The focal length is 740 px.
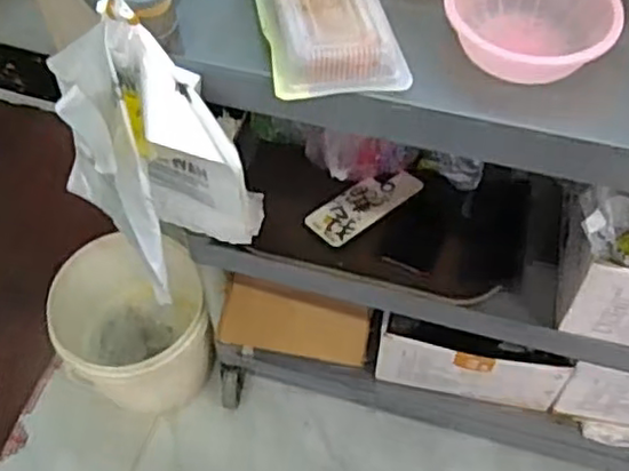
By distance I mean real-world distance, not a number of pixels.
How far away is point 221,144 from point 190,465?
2.591 ft

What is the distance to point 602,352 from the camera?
0.998 meters

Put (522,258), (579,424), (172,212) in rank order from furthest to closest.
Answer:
(579,424) → (522,258) → (172,212)

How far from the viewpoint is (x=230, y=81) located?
0.717 meters

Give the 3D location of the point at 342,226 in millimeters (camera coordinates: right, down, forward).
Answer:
(36, -11, 959)

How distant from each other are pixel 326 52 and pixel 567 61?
8.87 inches

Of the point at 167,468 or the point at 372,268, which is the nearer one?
the point at 372,268

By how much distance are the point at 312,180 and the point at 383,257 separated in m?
0.145

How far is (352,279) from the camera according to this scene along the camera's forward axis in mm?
994

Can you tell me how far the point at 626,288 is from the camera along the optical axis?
0.789 metres

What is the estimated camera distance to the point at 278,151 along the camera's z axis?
102.7 cm

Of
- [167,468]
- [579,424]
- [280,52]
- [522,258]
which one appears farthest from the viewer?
[167,468]

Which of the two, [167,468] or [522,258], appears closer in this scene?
[522,258]

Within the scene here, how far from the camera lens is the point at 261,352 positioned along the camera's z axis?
4.358 ft

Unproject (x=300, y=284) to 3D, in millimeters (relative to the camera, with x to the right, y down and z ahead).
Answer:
(-20, 67, 1035)

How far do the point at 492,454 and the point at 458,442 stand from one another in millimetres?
60

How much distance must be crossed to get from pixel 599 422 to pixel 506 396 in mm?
157

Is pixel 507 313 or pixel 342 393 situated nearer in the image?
pixel 507 313

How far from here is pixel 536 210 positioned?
94.9 centimetres

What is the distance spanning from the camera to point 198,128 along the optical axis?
0.699 metres

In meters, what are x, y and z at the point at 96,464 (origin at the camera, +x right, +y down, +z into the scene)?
(-0.388, 0.408, 1.339)

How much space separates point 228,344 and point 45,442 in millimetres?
410

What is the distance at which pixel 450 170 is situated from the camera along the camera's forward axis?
3.209 ft
